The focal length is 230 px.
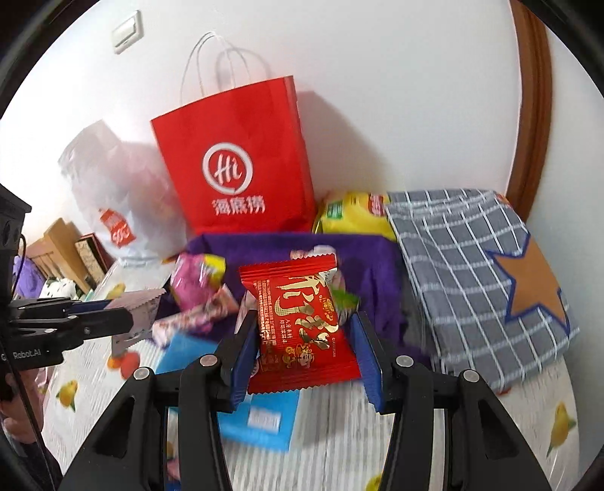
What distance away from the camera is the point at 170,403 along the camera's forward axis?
0.194 ft

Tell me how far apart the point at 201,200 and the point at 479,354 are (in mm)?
451

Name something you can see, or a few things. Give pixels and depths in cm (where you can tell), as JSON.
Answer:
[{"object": "fruit-print tablecloth", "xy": [533, 412]}, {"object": "purple tray", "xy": [378, 264], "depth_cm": 30.9}, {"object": "grey checked cloth box", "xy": [472, 272], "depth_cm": 26.9}, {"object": "yellow chip bag", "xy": [351, 215], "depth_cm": 37.6}, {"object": "red snack packet", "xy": [298, 325], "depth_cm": 10.4}, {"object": "blue packet", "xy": [261, 416], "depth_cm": 15.1}]

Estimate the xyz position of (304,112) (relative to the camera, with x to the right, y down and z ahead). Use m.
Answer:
(-0.004, -0.249, 0.346)

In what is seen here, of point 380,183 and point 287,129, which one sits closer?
point 287,129

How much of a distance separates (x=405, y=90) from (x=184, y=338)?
1.582ft

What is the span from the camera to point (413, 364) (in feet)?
0.231

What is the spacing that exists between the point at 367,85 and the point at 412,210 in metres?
0.226

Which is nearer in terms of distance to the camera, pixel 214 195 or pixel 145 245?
pixel 214 195

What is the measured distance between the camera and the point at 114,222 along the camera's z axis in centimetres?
34.2

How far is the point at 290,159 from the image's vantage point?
294mm

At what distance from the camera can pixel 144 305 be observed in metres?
0.141

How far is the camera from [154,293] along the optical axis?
0.495 feet

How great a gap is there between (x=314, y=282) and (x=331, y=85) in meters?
0.354

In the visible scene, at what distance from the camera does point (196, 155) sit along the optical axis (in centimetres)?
30.1

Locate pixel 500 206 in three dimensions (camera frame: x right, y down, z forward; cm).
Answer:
(33.4, -8.7, 29.0)

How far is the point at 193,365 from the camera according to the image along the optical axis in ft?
0.225
